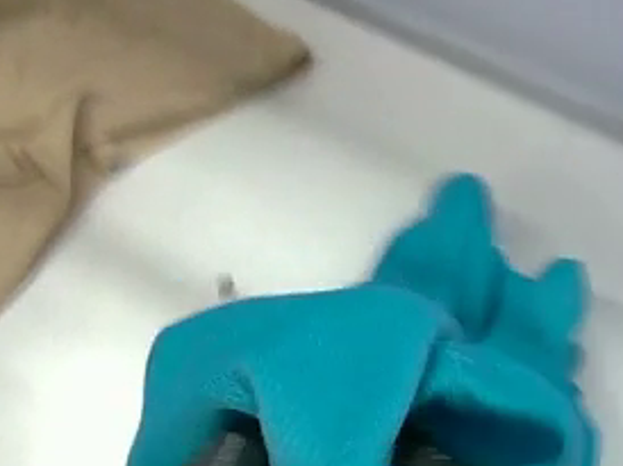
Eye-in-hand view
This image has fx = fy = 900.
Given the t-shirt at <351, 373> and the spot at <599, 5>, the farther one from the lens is the spot at <599, 5>.
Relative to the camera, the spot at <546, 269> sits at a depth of 557 mm.
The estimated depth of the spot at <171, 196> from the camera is 620 mm.
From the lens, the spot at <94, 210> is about 613 mm away.
